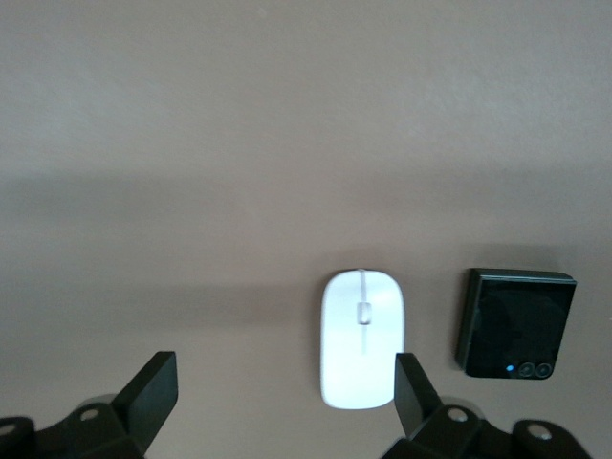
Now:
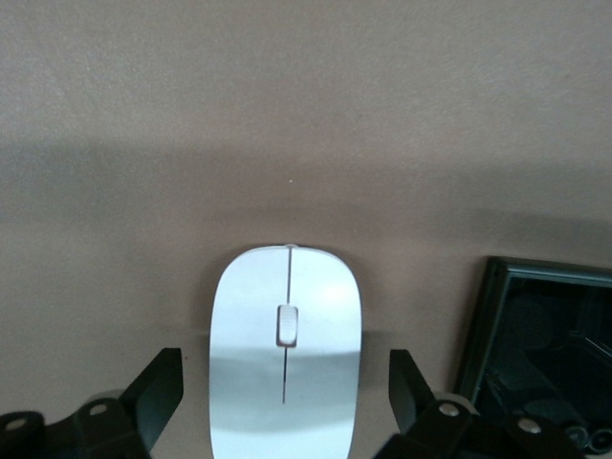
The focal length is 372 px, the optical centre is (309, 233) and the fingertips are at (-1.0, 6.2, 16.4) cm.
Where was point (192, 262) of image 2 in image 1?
[306, 281]
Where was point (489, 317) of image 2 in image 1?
[472, 304]
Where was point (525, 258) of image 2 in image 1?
[492, 268]
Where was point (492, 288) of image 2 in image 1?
[473, 287]
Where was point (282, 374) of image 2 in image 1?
[361, 339]
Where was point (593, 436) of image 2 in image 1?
[538, 368]
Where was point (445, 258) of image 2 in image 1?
[445, 271]
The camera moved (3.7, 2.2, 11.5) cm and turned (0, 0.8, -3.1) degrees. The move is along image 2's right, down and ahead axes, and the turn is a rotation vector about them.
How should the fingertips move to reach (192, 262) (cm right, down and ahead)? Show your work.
Same point in image 1: (306, 281)
Lens distortion: small
With the camera's turn undone = (306, 281) rotated by (0, -0.8, 3.1) degrees = (298, 281)
Parallax in x = 298 - 192 = 106 px
Pixels from centre = 298 - 309 = -11 px
Depth = (focal length · move right - pixels from centre · move ahead) / parallax = (372 · 3.7 - (-11) · 11.5) / 106 = (1376.4 - (-126.5)) / 106 = 1502.9 / 106 = 14.2 cm
Right of the camera = (x - centre x) · depth / focal length = (192 - 309) · 14.2 / 372 = -4.5 cm
Down from the camera = (y - centre y) · depth / focal length = (262 - 233) · 14.2 / 372 = 1.1 cm
Offset = (right, down, depth) - fingertips = (-4.5, 1.1, 14.2) - (-1.0, 6.2, 16.4) = (-3.5, -5.1, -2.2) cm
Between the fingers? no
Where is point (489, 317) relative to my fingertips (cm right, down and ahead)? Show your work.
Same point in image 1: (472, 304)
Lens distortion: small
With the camera's turn undone = (472, 304) rotated by (0, -0.8, 3.1) degrees = (462, 312)
Parallax in x = 462 - 489 = -27 px
Pixels from centre = 462 - 309 = 153 px
Depth = (focal length · move right - pixels from centre · move ahead) / parallax = (372 · 3.7 - 153 · 11.5) / (-27) = (1376.4 - 1759.5) / (-27) = -383.1 / (-27) = 14.2 cm
Right of the camera = (x - centre x) · depth / focal length = (489 - 309) · 14.2 / 372 = 6.9 cm
Down from the camera = (y - centre y) · depth / focal length = (317 - 233) · 14.2 / 372 = 3.2 cm
Offset = (right, down, depth) - fingertips = (6.9, 3.2, 14.2) - (-1.0, 6.2, 16.4) = (7.9, -3.0, -2.2) cm
Between the fingers? no
